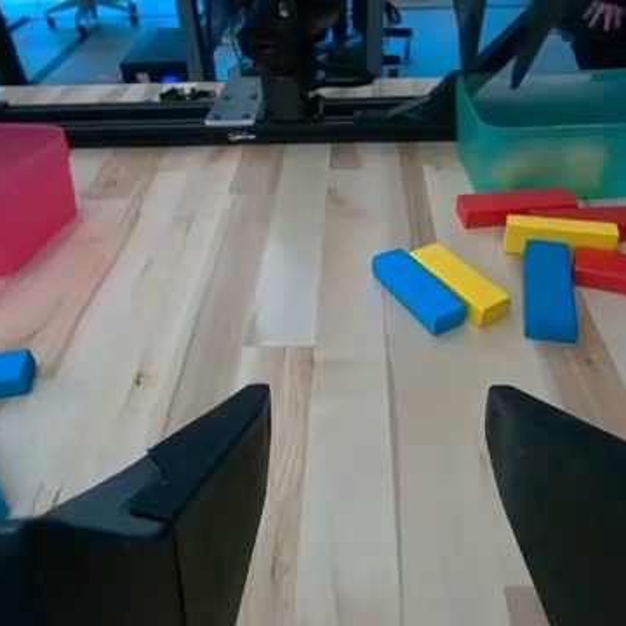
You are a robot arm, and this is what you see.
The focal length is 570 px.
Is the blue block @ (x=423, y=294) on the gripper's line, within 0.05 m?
No.

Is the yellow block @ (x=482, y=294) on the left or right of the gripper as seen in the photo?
right

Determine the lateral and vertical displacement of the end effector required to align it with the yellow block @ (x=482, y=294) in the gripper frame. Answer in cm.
8.5 right / 5.3 down

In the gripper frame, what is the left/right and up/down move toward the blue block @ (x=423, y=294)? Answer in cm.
4.8 right / 5.3 down

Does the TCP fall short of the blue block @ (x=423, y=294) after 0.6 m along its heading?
No.

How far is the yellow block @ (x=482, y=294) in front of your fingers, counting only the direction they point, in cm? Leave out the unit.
24.4

